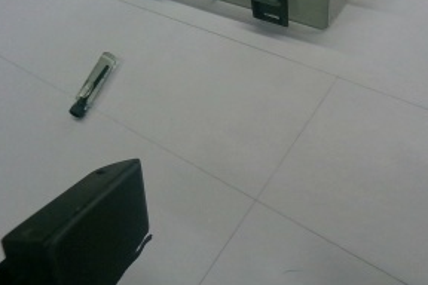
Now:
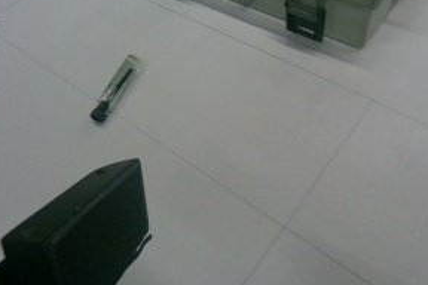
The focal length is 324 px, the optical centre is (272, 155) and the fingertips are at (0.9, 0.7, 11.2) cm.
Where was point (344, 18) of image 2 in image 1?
[305, 0]
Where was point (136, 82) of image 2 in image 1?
[112, 77]
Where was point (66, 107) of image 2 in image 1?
[45, 106]
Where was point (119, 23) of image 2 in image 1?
[94, 23]
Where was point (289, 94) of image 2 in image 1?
[258, 77]
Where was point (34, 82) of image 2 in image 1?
[14, 85]
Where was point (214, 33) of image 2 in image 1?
[186, 26]
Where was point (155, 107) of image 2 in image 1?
[131, 100]
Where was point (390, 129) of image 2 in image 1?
[355, 102]
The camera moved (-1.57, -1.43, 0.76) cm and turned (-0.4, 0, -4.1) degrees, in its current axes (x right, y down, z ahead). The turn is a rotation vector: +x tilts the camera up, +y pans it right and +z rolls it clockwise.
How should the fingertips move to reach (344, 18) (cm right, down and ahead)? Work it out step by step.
In image 1: (305, 0)
Lens distortion: small
With the camera's turn undone = (305, 0) rotated by (0.4, 0, 4.1) degrees = (316, 0)
Disparity in x = 316 − 344 = -28 px
Pixels from centre = 316 − 272 = 44 px
Depth = (focal length × move right − pixels from centre × move ahead) ÷ disparity = (324 × (-1.57) − 44 × 0.76) ÷ (-28) = (-508.68 − 33.44) ÷ (-28) = -542.12 ÷ (-28) = 19.4 cm
Right of the camera = (x − centre x) × depth ÷ focal length = (344 − 272) × 19.4 ÷ 324 = 4.3 cm
Down from the camera = (y − centre y) × depth ÷ focal length = (18 − 155) × 19.4 ÷ 324 = -8.2 cm
Offset = (right, down, depth) − fingertips = (4.3, -8.2, 19.4) − (0.9, 0.7, 11.2) = (3.4, -8.9, 8.2) cm
Between the fingers? no
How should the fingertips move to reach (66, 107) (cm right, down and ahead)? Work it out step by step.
In image 1: (45, 106)
Lens distortion: small
With the camera's turn undone = (45, 106) rotated by (0.4, 0, 4.1) degrees = (49, 88)
Disparity in y = 88 − 107 = -19 px
Pixels from centre = 88 − 155 = -67 px
Depth = (focal length × move down − pixels from centre × move ahead) ÷ disparity = (324 × (-1.43) − (-67) × 0.76) ÷ (-19) = (-463.32 − (-50.92)) ÷ (-19) = -412.4 ÷ (-19) = 21.7 cm
Right of the camera ≈ -14.0 cm
Down from the camera ≈ -3.2 cm
Offset = (right, down, depth) − fingertips = (-14.0, -3.2, 21.7) − (0.9, 0.7, 11.2) = (-14.9, -3.9, 10.5) cm
Between the fingers? no
